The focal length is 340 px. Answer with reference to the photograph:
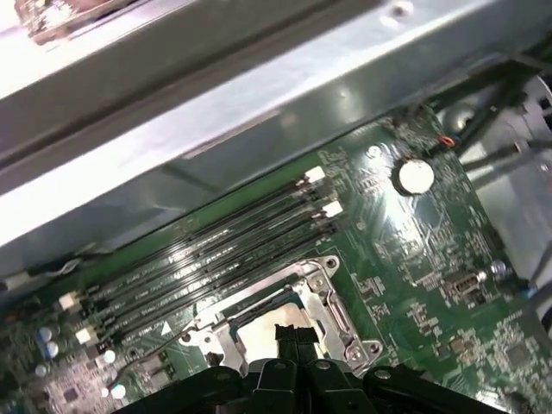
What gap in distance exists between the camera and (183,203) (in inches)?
6.66

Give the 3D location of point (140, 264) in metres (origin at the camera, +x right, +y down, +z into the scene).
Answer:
(-0.079, 0.031, 0.197)

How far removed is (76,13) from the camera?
215 mm

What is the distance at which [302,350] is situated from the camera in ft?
0.431

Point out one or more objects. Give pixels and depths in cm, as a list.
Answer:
- round coin battery [415,174]: 19.7 cm

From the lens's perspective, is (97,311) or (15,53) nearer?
(97,311)

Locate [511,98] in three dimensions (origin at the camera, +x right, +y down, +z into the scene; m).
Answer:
(0.152, -0.072, 0.216)

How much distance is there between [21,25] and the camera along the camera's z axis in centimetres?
21.6

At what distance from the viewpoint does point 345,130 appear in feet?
0.645

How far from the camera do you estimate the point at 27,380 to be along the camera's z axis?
0.645ft

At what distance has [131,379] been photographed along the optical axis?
7.77 inches

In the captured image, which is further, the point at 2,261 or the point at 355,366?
the point at 355,366

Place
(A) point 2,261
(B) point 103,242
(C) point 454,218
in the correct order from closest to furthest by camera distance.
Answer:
(A) point 2,261
(B) point 103,242
(C) point 454,218

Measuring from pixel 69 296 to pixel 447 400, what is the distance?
0.180m

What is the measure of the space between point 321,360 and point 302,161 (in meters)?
0.116

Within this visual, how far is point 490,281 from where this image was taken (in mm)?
203

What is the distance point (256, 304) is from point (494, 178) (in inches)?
6.75

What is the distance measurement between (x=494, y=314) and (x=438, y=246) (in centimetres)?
5.4
